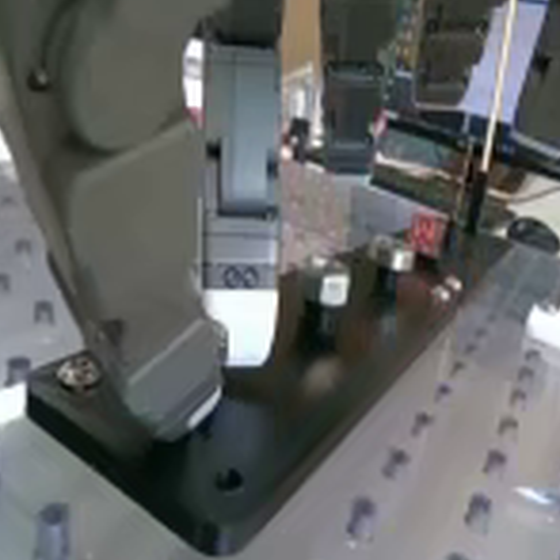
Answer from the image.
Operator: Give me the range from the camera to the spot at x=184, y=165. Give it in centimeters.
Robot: I'd say 8.1 centimeters.
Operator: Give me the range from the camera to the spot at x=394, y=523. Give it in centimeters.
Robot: It's about 12.7 centimeters away.
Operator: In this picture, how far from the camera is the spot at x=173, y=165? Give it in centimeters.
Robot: 7.9 centimeters from the camera.
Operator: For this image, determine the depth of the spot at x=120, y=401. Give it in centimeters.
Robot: Somewhere near 13.5 centimeters.
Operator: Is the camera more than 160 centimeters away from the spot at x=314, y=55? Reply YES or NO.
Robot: YES
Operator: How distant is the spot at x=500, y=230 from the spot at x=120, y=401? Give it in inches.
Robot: Straight line: 34.6 inches.
